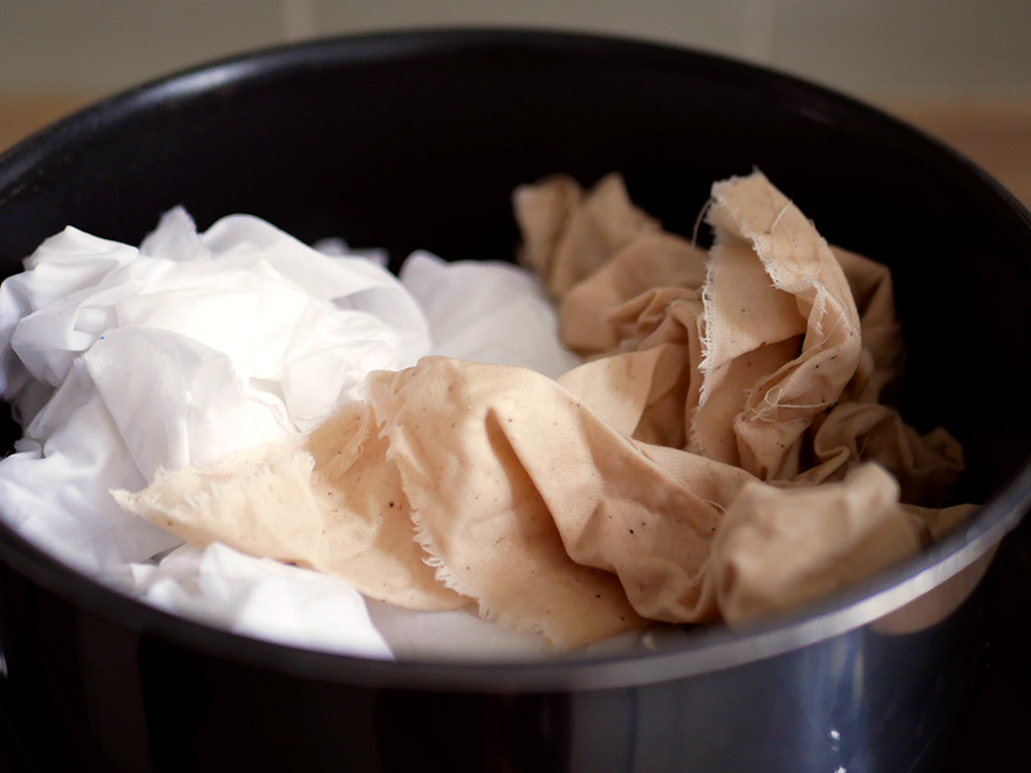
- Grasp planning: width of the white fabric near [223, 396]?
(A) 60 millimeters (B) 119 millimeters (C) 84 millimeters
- B
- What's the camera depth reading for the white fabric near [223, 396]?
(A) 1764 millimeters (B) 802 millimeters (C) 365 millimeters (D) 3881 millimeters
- C
